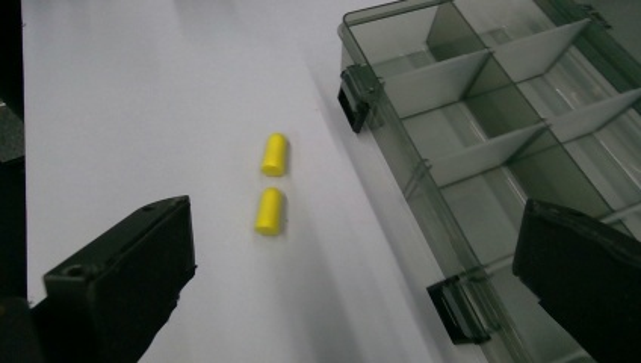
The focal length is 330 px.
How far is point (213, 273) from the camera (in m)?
0.165
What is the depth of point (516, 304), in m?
0.156
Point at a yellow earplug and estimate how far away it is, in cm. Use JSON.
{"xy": [274, 159], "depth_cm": 17.9}
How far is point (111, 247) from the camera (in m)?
0.063
